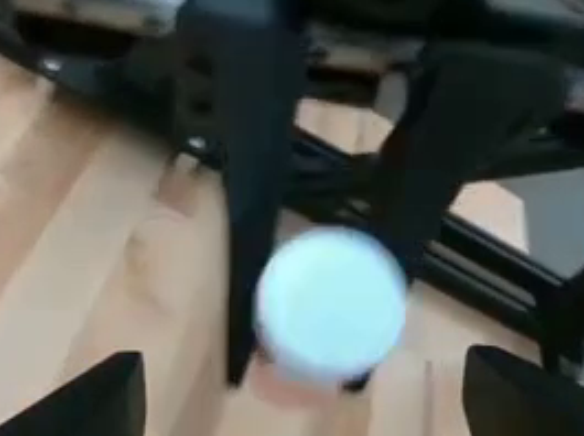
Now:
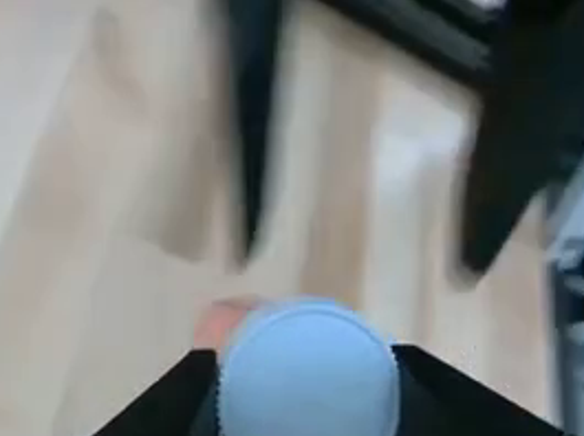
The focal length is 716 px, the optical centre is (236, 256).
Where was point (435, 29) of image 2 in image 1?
[435, 251]
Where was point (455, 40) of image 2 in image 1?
[454, 260]
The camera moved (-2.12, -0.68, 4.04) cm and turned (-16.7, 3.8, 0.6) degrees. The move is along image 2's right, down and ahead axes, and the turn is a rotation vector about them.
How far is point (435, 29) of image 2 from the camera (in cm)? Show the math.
Match in image 1: (435, 251)
Lens distortion: small
Corrected for the turn = (435, 251) rotated by (16.7, -3.8, -0.6) degrees = (391, 36)
Disparity in x = 391 - 435 = -44 px
Pixels from centre = 391 - 236 = 155 px
Depth = (focal length · move right - pixels from centre · move ahead) / disparity = (716 · (-2.12) - 155 · 4.04) / (-44) = (-1517.92 - 626.2) / (-44) = -2144.12 / (-44) = 48.7 cm
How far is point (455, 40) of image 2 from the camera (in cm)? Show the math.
Match in image 1: (454, 260)
Lens distortion: small
Corrected for the turn = (454, 260) rotated by (16.7, -3.8, -0.6) degrees = (410, 45)
Disparity in x = 410 - 455 = -45 px
Pixels from centre = 410 - 236 = 174 px
Depth = (focal length · move right - pixels from centre · move ahead) / disparity = (716 · (-2.12) - 174 · 4.04) / (-45) = (-1517.92 - 702.96) / (-45) = -2220.88 / (-45) = 49.4 cm
